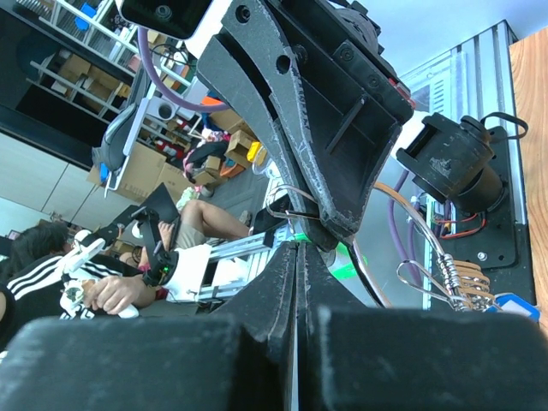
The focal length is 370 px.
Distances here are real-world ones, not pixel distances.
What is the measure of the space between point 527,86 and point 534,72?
21 millimetres

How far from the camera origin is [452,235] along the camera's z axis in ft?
1.525

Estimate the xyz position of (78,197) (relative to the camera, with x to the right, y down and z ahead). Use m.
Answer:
(-1.988, -0.083, 3.867)

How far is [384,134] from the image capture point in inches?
7.06

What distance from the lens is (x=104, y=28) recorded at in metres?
3.703

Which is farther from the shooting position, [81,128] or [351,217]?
[81,128]

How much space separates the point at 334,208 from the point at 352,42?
3.78 inches

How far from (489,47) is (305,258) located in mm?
615

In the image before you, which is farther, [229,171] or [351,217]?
[229,171]

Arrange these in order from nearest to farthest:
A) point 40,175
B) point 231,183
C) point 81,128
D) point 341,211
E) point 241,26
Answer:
point 341,211 < point 241,26 < point 231,183 < point 40,175 < point 81,128

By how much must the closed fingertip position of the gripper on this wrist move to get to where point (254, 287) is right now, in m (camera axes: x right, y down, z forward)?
(-0.009, 0.004, -0.055)

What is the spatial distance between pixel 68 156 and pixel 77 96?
0.713m

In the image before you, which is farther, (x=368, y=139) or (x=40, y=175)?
(x=40, y=175)

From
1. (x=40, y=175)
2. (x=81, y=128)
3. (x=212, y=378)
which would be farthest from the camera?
(x=81, y=128)

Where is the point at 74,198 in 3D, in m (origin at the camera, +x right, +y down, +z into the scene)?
(-2.026, -0.074, 3.859)

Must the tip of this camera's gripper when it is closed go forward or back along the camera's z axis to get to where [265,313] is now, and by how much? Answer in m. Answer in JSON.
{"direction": "back", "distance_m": 0.073}

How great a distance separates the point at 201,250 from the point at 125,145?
0.553 meters

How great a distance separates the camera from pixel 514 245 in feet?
1.303

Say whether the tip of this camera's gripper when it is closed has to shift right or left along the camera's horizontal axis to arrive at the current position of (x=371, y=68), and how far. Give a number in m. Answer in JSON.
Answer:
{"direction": "right", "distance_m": 0.043}

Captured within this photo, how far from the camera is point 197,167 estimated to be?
11.970 ft

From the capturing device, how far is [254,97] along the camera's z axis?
17.3 cm

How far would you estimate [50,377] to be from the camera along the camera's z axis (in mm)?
32

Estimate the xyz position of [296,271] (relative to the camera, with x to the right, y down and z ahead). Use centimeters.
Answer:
(0.7, 1.9, 10.7)

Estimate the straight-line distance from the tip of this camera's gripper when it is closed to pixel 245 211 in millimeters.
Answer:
2754

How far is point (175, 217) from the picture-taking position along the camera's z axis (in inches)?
73.57

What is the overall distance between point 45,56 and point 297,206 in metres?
4.574

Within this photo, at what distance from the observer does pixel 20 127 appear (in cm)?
356.1
